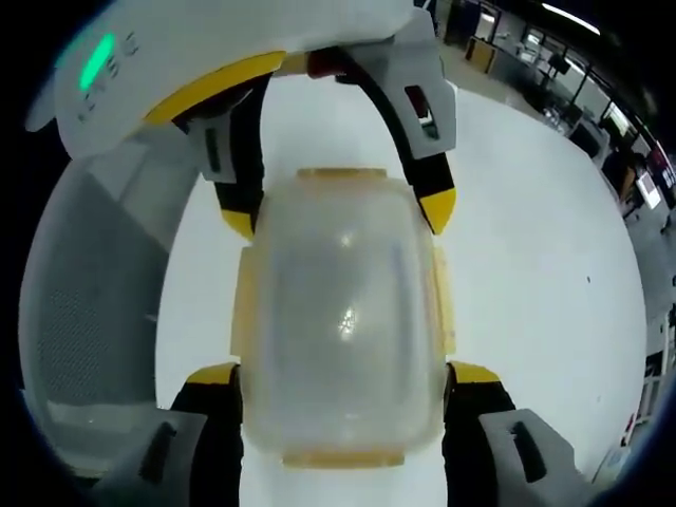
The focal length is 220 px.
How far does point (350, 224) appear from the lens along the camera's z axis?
5.76 inches

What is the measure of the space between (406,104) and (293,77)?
479 mm

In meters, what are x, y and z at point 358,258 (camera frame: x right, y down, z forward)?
(0.011, -0.002, 0.139)

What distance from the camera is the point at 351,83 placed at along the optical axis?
341 mm

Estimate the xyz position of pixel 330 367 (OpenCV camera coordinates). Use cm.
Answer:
(-0.6, 5.9, 11.5)

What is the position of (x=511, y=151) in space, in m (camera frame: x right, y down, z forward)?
(0.311, -0.201, 0.285)

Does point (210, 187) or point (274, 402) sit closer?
point (274, 402)

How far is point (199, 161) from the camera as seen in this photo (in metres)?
0.090

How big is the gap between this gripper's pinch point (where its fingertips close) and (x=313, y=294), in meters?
0.046

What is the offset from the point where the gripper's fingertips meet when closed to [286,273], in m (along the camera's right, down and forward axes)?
(-0.045, -0.048, 0.006)

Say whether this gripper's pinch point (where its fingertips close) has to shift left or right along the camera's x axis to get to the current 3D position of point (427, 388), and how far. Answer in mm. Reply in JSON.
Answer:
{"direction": "right", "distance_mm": 38}

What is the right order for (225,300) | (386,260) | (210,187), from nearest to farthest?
(386,260) → (225,300) → (210,187)

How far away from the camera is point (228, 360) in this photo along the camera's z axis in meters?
0.165

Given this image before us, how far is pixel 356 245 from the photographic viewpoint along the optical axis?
0.141 metres

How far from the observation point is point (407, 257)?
0.138 m

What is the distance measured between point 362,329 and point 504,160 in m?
0.362

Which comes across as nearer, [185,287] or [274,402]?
[274,402]

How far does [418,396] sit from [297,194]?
0.502 feet

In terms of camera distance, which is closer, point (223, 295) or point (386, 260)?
point (386, 260)

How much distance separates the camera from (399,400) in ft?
0.348

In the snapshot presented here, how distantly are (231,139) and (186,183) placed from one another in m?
0.238

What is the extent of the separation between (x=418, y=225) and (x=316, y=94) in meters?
0.343

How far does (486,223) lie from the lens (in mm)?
220

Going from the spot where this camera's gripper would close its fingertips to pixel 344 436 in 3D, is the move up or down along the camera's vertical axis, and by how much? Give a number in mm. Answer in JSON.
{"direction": "down", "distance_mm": 43}

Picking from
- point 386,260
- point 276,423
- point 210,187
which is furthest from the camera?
point 210,187

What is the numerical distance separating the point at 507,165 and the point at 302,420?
0.416m

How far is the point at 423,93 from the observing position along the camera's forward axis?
60 millimetres
